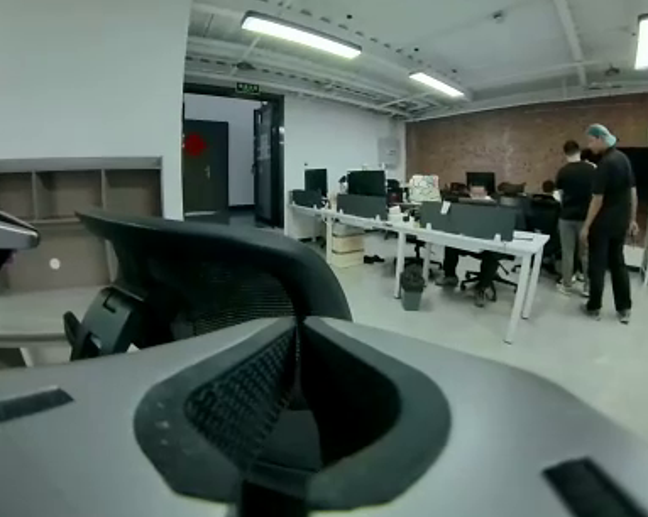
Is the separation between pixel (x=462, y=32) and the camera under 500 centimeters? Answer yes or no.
yes
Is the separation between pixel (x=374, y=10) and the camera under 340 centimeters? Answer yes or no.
yes
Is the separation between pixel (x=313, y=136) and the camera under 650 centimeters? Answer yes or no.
yes
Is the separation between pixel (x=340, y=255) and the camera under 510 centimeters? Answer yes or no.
yes
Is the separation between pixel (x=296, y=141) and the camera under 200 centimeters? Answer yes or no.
no
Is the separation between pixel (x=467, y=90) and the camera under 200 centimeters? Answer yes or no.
no
